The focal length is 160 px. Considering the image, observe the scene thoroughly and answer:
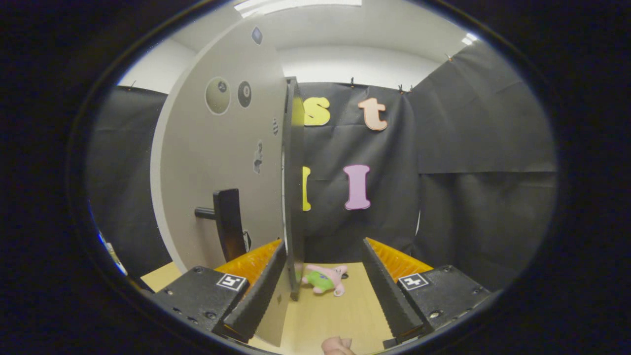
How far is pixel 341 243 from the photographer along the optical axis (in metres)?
0.946

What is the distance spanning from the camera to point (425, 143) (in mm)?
774

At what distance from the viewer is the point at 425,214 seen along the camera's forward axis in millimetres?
788

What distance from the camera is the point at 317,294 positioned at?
54.2cm

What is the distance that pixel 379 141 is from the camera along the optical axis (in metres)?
0.908

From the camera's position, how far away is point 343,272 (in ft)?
2.335

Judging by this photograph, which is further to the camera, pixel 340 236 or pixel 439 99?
pixel 340 236

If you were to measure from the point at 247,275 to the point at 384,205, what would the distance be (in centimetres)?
95.5

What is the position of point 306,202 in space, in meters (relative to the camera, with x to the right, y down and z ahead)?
(-0.081, 0.163, 0.957)

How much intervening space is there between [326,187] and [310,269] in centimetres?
54.8

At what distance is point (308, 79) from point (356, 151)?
0.799 m

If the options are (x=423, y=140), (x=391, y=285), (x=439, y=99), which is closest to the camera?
(x=391, y=285)

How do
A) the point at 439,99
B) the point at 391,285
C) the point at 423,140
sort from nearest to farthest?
the point at 391,285
the point at 439,99
the point at 423,140

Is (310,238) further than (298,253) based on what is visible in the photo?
Yes

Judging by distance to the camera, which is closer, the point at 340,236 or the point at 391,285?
the point at 391,285

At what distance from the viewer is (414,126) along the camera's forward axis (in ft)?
2.791

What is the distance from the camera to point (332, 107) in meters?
0.934

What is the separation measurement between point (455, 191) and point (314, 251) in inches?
36.92

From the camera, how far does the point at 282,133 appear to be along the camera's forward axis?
16.24 inches

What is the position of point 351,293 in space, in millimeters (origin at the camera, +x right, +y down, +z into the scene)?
(149, 627, 552)

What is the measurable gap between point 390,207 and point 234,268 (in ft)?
3.186

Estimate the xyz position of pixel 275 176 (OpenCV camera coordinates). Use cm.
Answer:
(-10.8, -0.8, 37.4)

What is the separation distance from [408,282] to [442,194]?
2.795ft
